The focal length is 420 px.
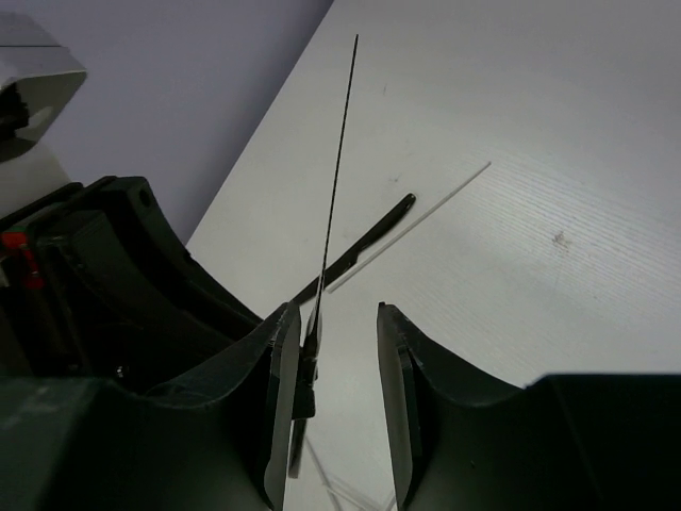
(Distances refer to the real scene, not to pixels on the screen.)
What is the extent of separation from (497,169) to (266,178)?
33.6 centimetres

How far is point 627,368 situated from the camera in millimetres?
324

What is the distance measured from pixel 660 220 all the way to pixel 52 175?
16.23 inches

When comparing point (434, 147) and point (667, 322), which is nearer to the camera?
point (667, 322)

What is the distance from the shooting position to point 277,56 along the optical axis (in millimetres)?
673

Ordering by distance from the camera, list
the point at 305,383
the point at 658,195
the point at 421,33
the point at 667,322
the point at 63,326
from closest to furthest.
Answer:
the point at 63,326 < the point at 305,383 < the point at 667,322 < the point at 658,195 < the point at 421,33

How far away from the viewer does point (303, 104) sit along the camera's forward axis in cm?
62.3

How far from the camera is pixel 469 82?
47.2 cm

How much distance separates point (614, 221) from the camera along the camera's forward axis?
0.355m

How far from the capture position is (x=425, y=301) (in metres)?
0.435

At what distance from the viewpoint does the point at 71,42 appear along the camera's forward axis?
1.640 feet

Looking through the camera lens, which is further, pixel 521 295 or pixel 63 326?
pixel 521 295

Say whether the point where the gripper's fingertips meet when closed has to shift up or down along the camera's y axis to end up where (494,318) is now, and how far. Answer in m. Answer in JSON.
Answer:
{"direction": "down", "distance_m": 0.040}

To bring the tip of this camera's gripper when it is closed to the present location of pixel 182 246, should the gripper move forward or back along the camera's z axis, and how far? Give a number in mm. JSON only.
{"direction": "forward", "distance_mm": 37}

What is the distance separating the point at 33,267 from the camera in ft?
0.429

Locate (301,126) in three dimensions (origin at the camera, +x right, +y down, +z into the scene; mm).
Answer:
(-51, -187, 614)

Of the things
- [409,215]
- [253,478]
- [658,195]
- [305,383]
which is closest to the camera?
[253,478]

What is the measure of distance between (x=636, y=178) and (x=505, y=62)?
0.189 metres

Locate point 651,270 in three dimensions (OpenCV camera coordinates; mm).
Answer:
(252, 14, 331)

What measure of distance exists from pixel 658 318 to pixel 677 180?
0.115 metres

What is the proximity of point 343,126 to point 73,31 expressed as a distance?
342mm

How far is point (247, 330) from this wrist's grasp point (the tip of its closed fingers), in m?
0.056

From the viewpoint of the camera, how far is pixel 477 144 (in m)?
0.447

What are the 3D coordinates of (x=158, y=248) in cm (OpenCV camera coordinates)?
(-7.2, -0.2, 16.9)

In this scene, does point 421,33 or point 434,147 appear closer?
point 434,147

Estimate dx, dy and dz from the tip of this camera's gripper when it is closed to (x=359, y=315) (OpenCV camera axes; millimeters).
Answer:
(25, 49, 326)

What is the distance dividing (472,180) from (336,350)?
23.9 cm
